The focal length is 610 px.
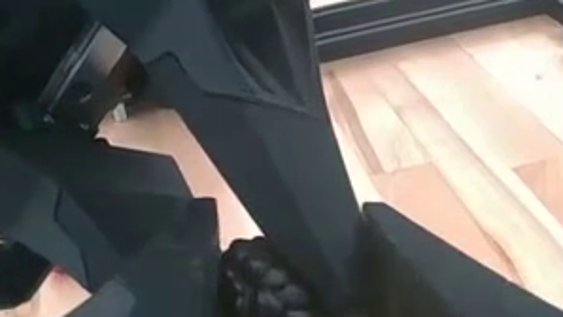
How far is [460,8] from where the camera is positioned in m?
0.594

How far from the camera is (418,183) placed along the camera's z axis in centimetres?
43.4

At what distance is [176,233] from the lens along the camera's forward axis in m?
0.093

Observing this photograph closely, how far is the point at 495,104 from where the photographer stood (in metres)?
0.498

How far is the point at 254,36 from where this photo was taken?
114 millimetres

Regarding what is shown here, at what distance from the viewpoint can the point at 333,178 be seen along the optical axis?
4.06 inches

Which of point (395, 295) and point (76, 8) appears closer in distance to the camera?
point (395, 295)

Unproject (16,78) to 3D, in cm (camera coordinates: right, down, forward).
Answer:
(-5.8, -1.8, 13.0)

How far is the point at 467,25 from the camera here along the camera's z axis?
1.940 feet

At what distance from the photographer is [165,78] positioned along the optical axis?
0.106m

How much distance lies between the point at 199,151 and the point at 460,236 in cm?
20.6

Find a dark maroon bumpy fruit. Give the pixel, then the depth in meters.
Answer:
(272,314), 0.097 meters

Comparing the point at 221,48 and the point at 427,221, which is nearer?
the point at 221,48

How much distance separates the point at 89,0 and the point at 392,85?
44.4cm

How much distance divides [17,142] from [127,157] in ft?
0.080

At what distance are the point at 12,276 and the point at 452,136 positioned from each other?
368 mm

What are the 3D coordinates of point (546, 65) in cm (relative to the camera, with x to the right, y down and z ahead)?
(22.2, -7.9, 53.4)

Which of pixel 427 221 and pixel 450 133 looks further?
pixel 450 133
